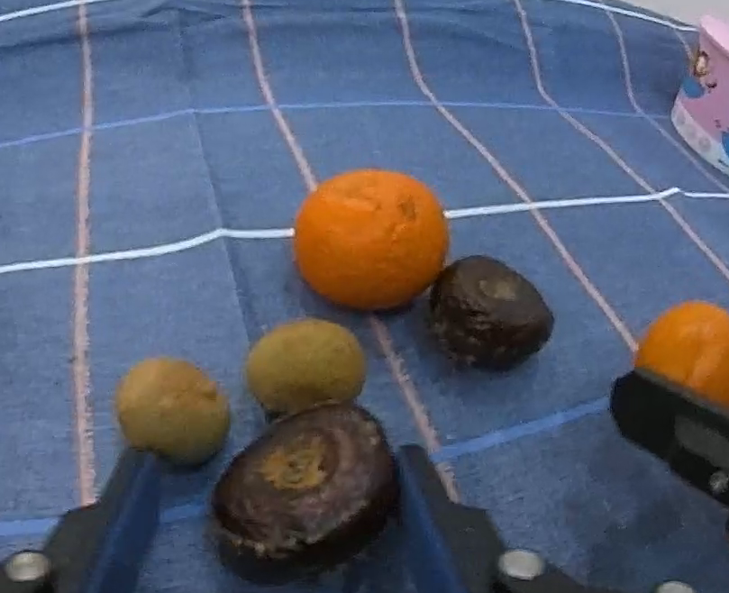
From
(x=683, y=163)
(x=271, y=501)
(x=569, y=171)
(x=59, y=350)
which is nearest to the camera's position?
(x=271, y=501)

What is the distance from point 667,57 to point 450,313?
362 millimetres

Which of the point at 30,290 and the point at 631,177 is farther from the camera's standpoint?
the point at 631,177

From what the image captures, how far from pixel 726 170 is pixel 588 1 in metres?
0.155

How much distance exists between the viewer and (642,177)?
10.76 inches

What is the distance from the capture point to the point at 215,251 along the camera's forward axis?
177 mm

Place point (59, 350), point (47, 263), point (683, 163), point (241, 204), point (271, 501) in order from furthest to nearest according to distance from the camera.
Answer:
point (683, 163) → point (241, 204) → point (47, 263) → point (59, 350) → point (271, 501)

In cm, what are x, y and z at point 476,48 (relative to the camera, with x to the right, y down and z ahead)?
(7.3, -15.1, 31.1)

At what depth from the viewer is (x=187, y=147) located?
0.218 meters

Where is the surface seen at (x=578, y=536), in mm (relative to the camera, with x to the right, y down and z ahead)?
(60, 62, 130)

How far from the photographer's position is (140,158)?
0.209 metres

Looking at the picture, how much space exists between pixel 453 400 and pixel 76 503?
0.105 meters

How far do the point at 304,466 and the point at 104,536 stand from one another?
0.043 m

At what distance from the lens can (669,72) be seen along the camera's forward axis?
0.366 metres

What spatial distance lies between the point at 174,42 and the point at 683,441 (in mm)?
275

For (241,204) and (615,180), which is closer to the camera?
(241,204)

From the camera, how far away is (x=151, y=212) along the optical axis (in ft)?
0.613

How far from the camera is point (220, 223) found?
187 mm

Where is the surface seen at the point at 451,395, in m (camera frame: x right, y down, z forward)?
(0.025, 0.028, 0.156)

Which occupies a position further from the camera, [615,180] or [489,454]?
[615,180]

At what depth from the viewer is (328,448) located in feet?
0.364

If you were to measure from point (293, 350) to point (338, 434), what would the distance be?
0.027 metres

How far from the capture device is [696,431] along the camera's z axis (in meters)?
0.103
